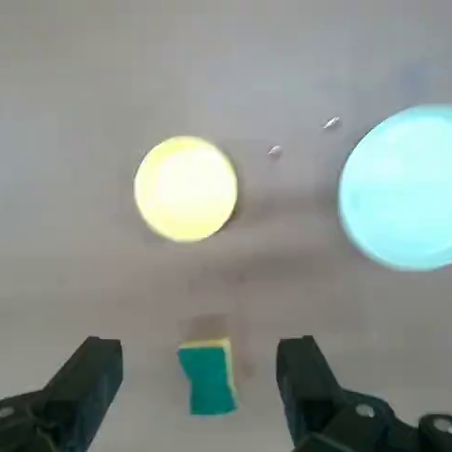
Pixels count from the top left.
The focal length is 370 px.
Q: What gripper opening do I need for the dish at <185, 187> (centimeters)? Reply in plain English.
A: Side to side, the width of the dish at <185, 187> is about 12 centimeters.
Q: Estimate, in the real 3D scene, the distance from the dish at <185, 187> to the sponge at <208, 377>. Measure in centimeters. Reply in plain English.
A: As the crow flies, the dish at <185, 187> to the sponge at <208, 377> is 26 centimeters.
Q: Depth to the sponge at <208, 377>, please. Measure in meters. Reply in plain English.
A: The sponge at <208, 377> appears at a camera distance of 0.49 meters.
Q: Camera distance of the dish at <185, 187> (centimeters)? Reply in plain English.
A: Relative to the camera, the dish at <185, 187> sits at a depth of 46 centimeters.
